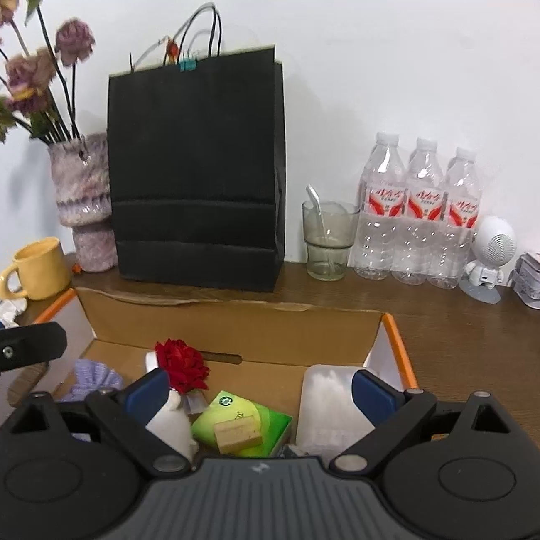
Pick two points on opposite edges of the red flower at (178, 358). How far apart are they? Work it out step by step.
True size ~ 5.1 cm
Endpoints: (168, 339), (195, 388)
Size in the image = sqrt((195 - 168)**2 + (388 - 339)**2) = 56 px
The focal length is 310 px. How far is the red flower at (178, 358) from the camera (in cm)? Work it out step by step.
Distance from the camera = focal length * true size / size in the image = 310 * 5.1 / 56 = 28.2 cm
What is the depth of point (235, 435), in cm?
20.1
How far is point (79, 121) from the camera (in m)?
0.46
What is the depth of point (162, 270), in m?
0.46
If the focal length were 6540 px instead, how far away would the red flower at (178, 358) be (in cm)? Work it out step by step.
Distance from the camera = focal length * true size / size in the image = 6540 * 5.1 / 56 = 595.6 cm
